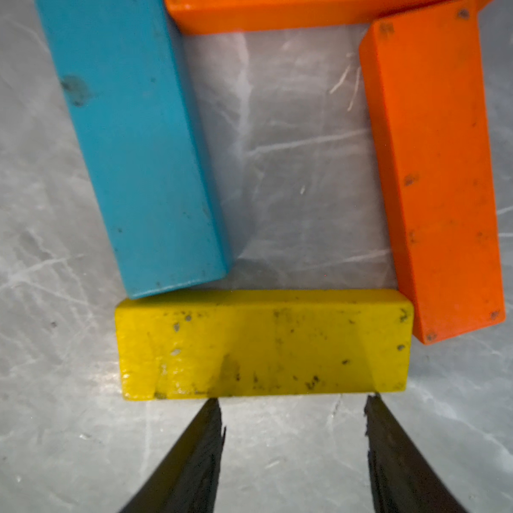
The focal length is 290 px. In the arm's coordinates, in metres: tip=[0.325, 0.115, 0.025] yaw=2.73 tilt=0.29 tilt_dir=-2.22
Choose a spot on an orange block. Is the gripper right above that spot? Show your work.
Orange block: pixel (202, 16)
Spot straight below the gripper: (294, 386)
Error right in the picture ≈ -0.026 m
Error up in the picture ≈ 0.110 m
Picture right, in the arm's axes = (cos(yaw), sin(yaw)) = (cos(2.73), sin(2.73)) = (-0.916, 0.400)
Picture up, in the arm's axes = (-sin(yaw), cos(yaw)) = (-0.400, -0.916)
Move = error right × picture right + error up × picture up = -0.026 × (-0.916, 0.400) + 0.110 × (-0.400, -0.916) = (-0.020, -0.111) m
Goal = tip + move = (0.325, 0.115) + (-0.020, -0.111) = (0.305, 0.004) m
Distance to move = √((-0.020)² + (-0.111)²) = 0.113 m
Lined up (within 0.02 m)? 0.113 ≥ 0.02, so no
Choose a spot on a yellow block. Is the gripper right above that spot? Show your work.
Yellow block: pixel (202, 343)
Spot straight below the gripper: (294, 386)
Error right in the picture ≈ -0.030 m
Error up in the picture ≈ 0.025 m
Picture right, in the arm's axes = (cos(yaw), sin(yaw)) = (cos(2.73), sin(2.73)) = (-0.916, 0.400)
Picture up, in the arm's axes = (-sin(yaw), cos(yaw)) = (-0.400, -0.916)
Move = error right × picture right + error up × picture up = -0.030 × (-0.916, 0.400) + 0.025 × (-0.400, -0.916) = (0.017, -0.035) m
Goal = tip + move = (0.325, 0.115) + (0.017, -0.035) = (0.342, 0.080) m
Distance to move = √(0.017² + (-0.035)²) = 0.039 m
Lined up (within 0.02 m)? 0.039 ≥ 0.02, so no
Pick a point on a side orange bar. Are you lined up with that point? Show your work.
Side orange bar: pixel (419, 47)
Spot straight below the gripper: (294, 386)
Error right in the picture ≈ 0.032 m
Error up in the picture ≈ 0.104 m
Picture right, in the arm's axes = (cos(yaw), sin(yaw)) = (cos(2.73), sin(2.73)) = (-0.916, 0.400)
Picture up, in the arm's axes = (-sin(yaw), cos(yaw)) = (-0.400, -0.916)
Move = error right × picture right + error up × picture up = 0.032 × (-0.916, 0.400) + 0.104 × (-0.400, -0.916) = (-0.071, -0.082) m
Goal = tip + move = (0.325, 0.115) + (-0.071, -0.082) = (0.254, 0.033) m
Distance to move = √((-0.071)² + (-0.082)²) = 0.108 m
Lined up (within 0.02 m)? 0.108 ≥ 0.02, so no
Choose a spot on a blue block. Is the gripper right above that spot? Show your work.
Blue block: pixel (114, 41)
Spot straight below the gripper: (294, 386)
Error right in the picture ≈ -0.047 m
Error up in the picture ≈ 0.102 m
Picture right, in the arm's axes = (cos(yaw), sin(yaw)) = (cos(2.73), sin(2.73)) = (-0.916, 0.400)
Picture up, in the arm's axes = (-sin(yaw), cos(yaw)) = (-0.400, -0.916)
Move = error right × picture right + error up × picture up = -0.047 × (-0.916, 0.400) + 0.102 × (-0.400, -0.916) = (0.002, -0.112) m
Goal = tip + move = (0.325, 0.115) + (0.002, -0.112) = (0.327, 0.003) m
Distance to move = √(0.002² + (-0.112)²) = 0.112 m
Lined up (within 0.02 m)? 0.112 ≥ 0.02, so no
